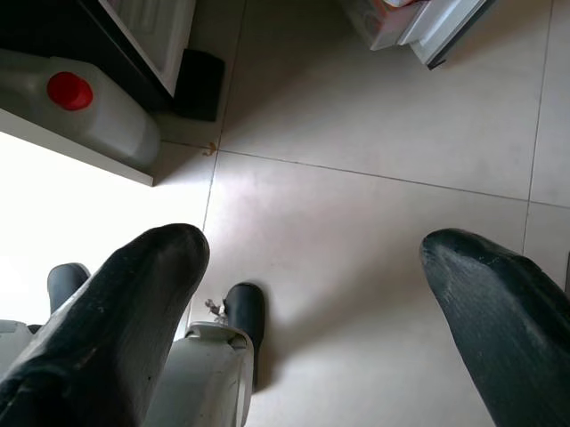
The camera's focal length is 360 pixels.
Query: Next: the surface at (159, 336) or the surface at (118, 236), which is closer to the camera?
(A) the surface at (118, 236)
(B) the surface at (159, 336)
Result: (B) the surface at (159, 336)
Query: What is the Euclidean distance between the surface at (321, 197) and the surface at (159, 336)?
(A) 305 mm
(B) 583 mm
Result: (B) 583 mm
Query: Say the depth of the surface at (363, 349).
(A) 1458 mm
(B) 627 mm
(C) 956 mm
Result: (B) 627 mm
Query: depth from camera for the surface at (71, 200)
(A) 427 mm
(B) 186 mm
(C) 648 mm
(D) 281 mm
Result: (C) 648 mm
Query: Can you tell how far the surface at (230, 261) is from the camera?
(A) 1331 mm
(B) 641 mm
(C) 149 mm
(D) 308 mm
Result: (B) 641 mm
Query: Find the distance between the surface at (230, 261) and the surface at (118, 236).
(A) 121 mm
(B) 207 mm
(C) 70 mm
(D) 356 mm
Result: (B) 207 mm
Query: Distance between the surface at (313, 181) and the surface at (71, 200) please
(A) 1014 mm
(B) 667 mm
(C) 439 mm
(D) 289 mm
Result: (C) 439 mm
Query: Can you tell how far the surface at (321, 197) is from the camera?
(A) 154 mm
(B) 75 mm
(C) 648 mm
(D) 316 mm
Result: (C) 648 mm
